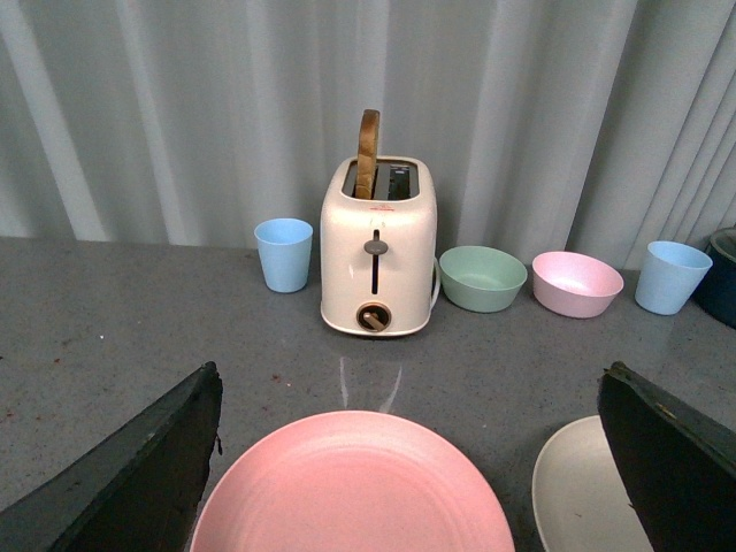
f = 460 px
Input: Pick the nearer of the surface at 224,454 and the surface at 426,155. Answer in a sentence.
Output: The surface at 224,454 sits closer.
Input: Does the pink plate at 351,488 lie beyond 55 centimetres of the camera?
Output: No
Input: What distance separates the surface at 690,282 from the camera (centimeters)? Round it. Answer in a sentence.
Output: That's 59 centimetres.
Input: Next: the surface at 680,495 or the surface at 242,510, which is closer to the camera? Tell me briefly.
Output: Should be the surface at 680,495.
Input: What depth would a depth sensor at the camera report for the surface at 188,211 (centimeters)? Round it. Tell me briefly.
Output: Roughly 71 centimetres from the viewpoint.
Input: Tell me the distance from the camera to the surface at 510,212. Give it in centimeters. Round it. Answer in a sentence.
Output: Its depth is about 71 centimetres.
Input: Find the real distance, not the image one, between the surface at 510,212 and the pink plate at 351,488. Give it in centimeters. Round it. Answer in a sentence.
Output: My estimate is 49 centimetres.
